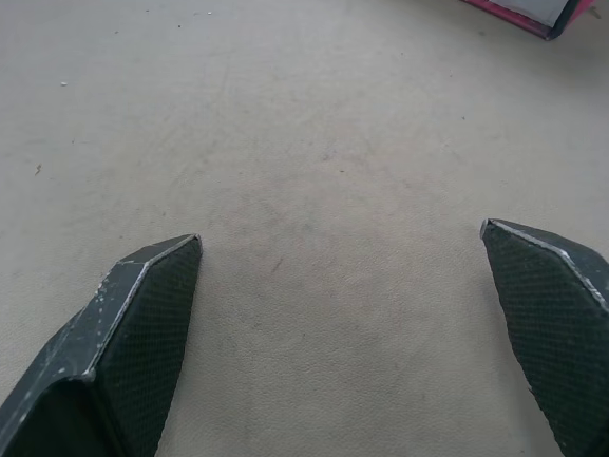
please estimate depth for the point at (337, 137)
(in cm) Approx. 12.8 cm
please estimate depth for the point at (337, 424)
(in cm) Approx. 8.7 cm
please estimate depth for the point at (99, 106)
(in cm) Approx. 13.2 cm
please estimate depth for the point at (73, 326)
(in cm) Approx. 6.3 cm
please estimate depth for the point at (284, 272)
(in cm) Approx. 10.5 cm
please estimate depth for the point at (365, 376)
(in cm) Approx. 9.2 cm
